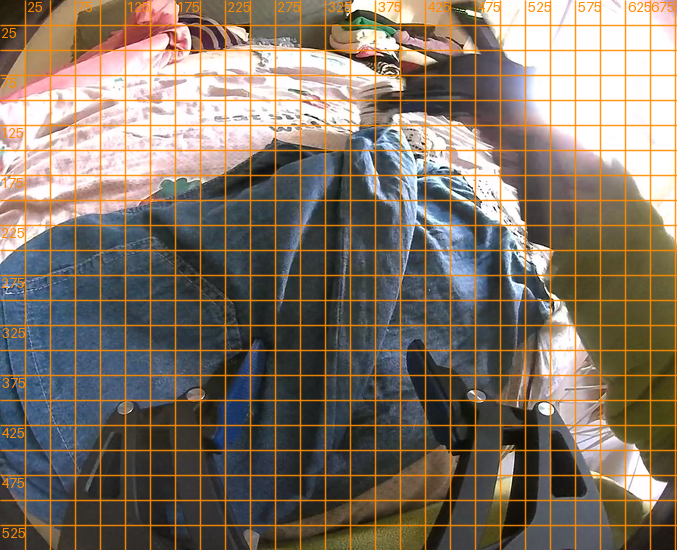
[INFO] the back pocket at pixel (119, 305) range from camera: 9 cm
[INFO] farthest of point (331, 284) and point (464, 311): point (464, 311)
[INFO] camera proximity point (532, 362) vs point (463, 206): point (532, 362)
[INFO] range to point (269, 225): 11 cm
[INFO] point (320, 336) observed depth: 12 cm
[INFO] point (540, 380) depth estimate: 16 cm
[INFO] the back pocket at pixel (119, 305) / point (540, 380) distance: 30 cm
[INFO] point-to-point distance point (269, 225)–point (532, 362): 22 cm
